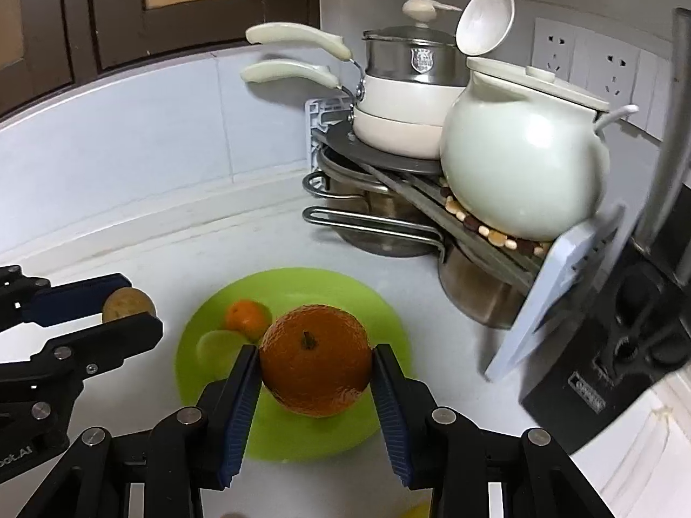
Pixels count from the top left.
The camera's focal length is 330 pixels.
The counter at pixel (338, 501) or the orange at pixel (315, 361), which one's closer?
the orange

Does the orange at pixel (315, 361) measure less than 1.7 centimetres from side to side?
nope

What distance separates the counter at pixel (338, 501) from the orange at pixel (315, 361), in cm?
18.8 centimetres

